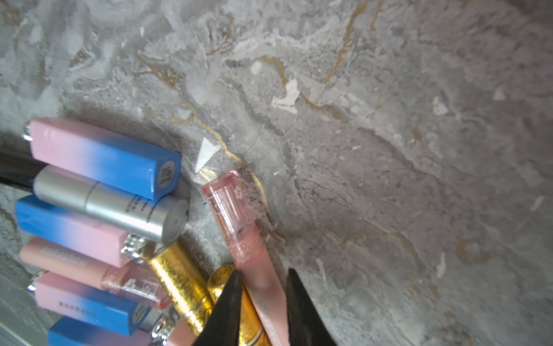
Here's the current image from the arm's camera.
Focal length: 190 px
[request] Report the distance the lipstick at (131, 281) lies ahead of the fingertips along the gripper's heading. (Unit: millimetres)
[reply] Approximately 13 mm.
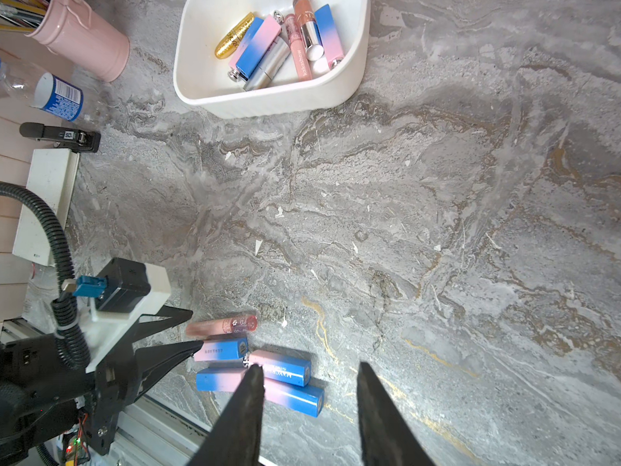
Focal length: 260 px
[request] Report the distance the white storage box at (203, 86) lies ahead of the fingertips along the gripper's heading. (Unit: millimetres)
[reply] Approximately 345 mm.
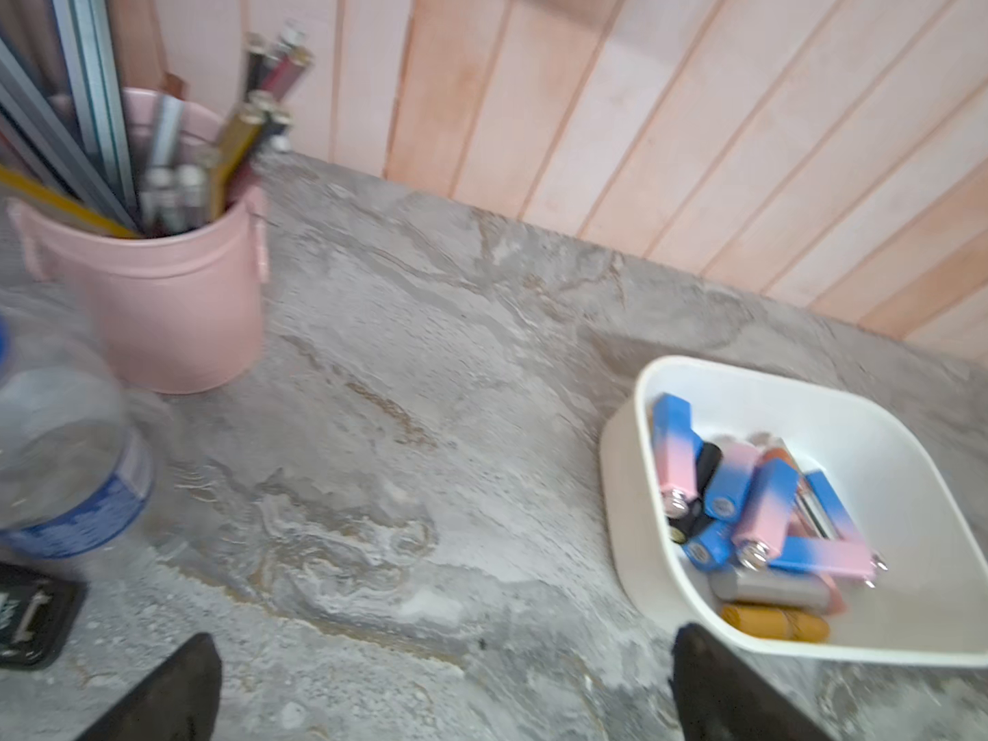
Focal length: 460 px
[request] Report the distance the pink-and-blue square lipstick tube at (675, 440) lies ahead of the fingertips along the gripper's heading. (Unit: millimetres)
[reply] Approximately 192 mm.
